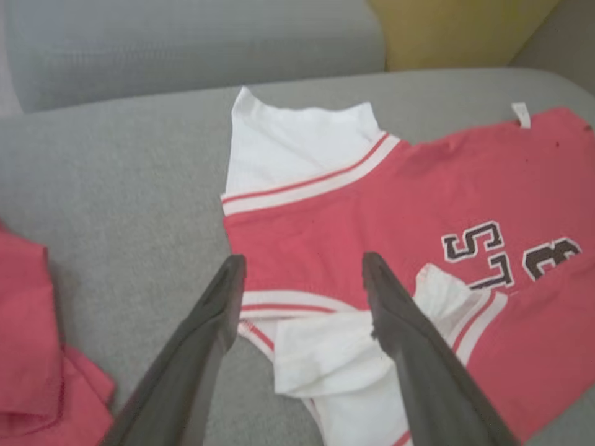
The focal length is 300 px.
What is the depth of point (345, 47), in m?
0.482
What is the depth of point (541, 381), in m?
0.187
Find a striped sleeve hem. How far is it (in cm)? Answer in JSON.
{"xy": [283, 303], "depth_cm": 17.9}
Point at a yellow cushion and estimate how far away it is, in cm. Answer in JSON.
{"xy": [451, 31], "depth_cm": 50.3}
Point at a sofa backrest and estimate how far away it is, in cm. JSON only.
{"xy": [185, 43], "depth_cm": 37.2}
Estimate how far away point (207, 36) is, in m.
0.383
